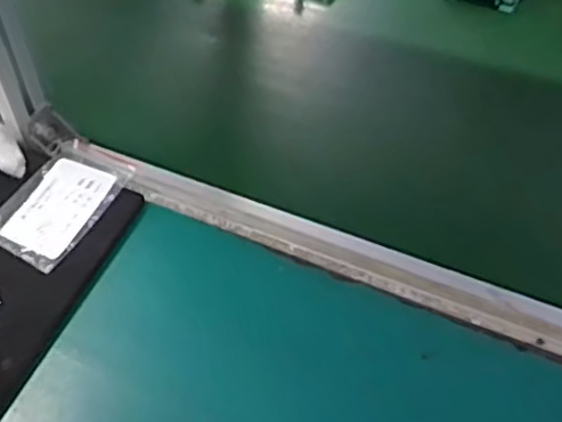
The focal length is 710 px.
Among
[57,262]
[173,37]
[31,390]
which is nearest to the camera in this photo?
[31,390]

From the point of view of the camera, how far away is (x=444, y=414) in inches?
18.86

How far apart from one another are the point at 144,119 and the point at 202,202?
0.136m

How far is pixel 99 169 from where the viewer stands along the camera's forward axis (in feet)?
1.904

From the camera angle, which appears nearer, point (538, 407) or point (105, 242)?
point (538, 407)

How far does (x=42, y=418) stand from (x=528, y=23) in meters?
0.563

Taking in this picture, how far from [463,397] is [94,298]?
26.0 centimetres

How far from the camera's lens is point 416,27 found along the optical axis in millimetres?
739

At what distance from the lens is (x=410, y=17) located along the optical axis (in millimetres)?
742

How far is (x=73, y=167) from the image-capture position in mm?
582

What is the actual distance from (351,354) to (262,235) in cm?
11.9

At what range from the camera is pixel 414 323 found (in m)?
0.507

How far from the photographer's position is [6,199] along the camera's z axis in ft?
1.865

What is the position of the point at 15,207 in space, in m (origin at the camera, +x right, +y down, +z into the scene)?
(-0.220, -0.003, 0.563)

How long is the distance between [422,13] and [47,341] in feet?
1.621

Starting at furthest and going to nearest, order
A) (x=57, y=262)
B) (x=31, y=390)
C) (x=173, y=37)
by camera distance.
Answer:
(x=173, y=37), (x=57, y=262), (x=31, y=390)

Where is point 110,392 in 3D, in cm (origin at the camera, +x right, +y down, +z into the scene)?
(-11.6, 12.3, 47.4)

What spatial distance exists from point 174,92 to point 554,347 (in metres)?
0.385

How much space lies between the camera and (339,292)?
519 millimetres

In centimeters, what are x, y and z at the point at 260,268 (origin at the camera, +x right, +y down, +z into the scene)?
(-1.7, 4.2, 53.0)

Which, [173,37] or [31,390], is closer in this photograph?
[31,390]

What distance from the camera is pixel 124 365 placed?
1.584 feet

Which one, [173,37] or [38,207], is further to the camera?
[173,37]
